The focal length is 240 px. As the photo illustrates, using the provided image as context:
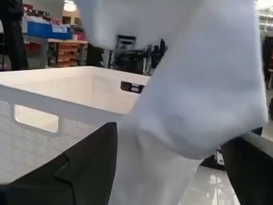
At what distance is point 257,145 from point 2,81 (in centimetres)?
45.0

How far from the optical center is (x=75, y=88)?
0.65m

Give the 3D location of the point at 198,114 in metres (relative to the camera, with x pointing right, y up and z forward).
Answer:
(0.023, -0.005, 0.090)

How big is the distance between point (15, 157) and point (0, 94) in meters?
0.11

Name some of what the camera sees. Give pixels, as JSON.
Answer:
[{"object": "bin", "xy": [50, 125]}, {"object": "white garment", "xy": [184, 58]}]

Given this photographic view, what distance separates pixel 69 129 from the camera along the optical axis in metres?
0.35

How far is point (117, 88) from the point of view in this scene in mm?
699

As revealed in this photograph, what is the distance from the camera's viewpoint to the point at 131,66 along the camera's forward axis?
242.0cm

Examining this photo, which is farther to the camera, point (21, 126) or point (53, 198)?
point (21, 126)

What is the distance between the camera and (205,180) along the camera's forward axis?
59.9cm

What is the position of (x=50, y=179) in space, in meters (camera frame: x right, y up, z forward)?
(-0.021, -0.019, 0.060)

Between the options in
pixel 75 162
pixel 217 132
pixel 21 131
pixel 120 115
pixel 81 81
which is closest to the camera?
pixel 75 162

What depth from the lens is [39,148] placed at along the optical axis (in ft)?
1.25

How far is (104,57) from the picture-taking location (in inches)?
29.55

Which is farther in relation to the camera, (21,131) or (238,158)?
(21,131)

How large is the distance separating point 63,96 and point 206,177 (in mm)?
414

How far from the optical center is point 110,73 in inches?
27.64

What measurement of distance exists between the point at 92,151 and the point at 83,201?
0.051ft
